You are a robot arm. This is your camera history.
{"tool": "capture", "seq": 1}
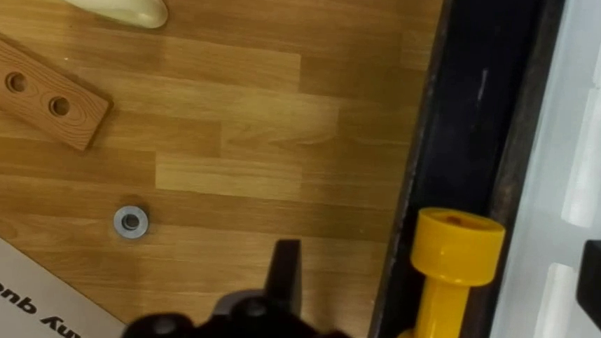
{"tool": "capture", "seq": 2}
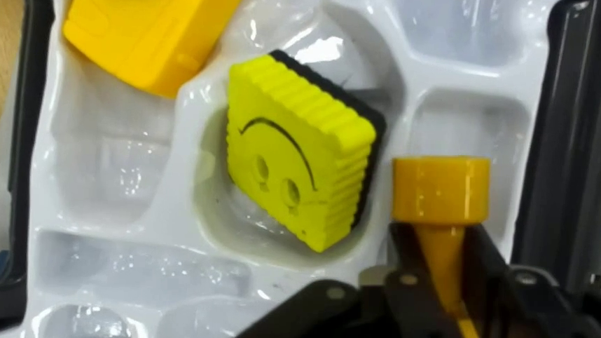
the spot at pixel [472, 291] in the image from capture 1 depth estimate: 20 cm
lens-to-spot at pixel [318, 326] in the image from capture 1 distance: 42 cm
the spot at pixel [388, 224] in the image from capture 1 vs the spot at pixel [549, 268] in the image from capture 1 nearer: The spot at pixel [549, 268] in the image from capture 1
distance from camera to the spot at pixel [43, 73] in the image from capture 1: 38 cm
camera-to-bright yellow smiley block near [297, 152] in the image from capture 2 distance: 15 cm
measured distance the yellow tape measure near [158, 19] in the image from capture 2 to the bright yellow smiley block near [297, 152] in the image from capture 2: 6 cm
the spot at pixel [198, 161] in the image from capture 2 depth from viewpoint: 17 cm
